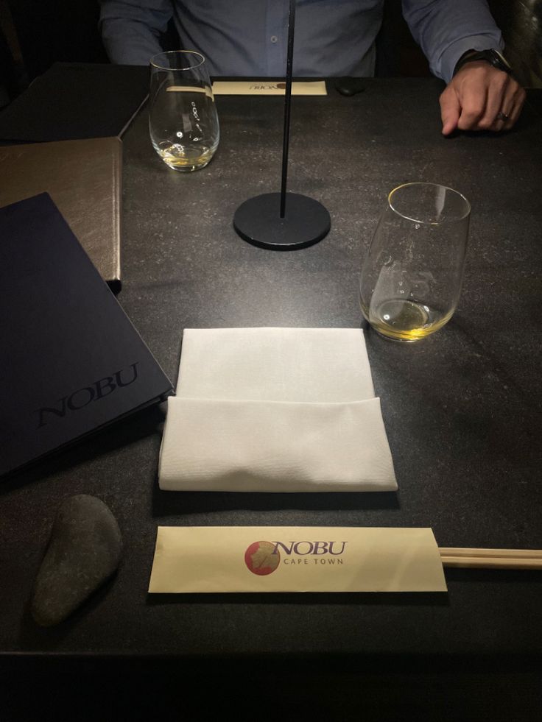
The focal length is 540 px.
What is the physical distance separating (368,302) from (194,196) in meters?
0.38

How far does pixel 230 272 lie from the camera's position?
0.69 meters

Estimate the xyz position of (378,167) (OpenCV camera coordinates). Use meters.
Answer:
(0.18, -0.32, 0.88)

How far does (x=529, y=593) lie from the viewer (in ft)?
1.33

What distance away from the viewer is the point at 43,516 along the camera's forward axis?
0.44 metres

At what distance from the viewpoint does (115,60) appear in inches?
50.7

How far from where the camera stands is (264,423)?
19.3 inches

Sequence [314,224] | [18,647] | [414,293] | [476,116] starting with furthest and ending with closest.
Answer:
[476,116], [314,224], [414,293], [18,647]

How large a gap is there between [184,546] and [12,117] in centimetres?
86

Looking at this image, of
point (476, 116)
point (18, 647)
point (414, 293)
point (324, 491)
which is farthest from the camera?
point (476, 116)

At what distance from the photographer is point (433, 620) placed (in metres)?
0.39

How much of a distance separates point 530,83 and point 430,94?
967 millimetres

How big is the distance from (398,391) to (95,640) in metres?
0.34

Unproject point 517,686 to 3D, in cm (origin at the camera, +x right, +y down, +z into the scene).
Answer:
(29, 38, 63)

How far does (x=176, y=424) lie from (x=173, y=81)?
0.53 m

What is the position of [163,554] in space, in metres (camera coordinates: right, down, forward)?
(-0.08, 0.15, 0.42)

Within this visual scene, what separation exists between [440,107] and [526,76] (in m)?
1.05

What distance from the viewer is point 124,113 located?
0.97m

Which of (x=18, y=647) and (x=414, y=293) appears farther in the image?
(x=414, y=293)

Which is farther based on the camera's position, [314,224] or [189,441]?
[314,224]

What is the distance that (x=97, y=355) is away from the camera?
20.3 inches

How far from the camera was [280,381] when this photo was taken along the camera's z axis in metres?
0.53

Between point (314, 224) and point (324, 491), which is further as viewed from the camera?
point (314, 224)
